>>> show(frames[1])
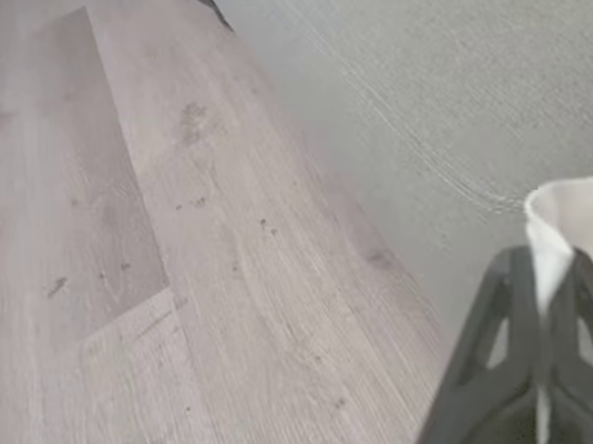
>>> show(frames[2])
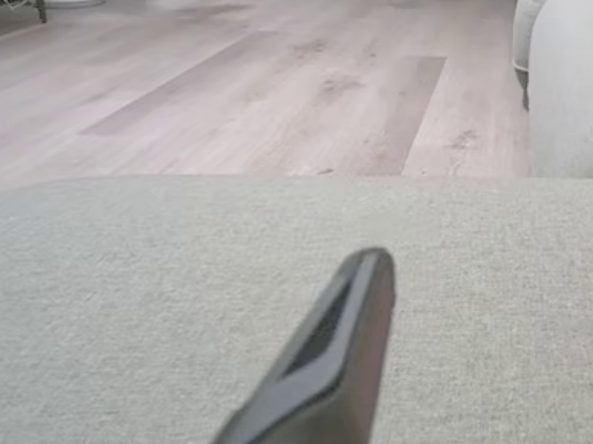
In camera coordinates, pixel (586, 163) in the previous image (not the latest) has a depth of 37.3 centimeters.
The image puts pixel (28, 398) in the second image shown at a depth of 31.1 centimeters.
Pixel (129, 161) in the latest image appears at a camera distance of 165.6 centimeters.
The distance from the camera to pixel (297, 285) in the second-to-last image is 95.1 centimeters.
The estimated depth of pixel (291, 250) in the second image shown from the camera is 39.3 centimeters.
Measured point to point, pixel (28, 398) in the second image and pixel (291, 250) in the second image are 13.3 centimeters apart.
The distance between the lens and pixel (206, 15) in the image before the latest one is 167.6 centimeters.
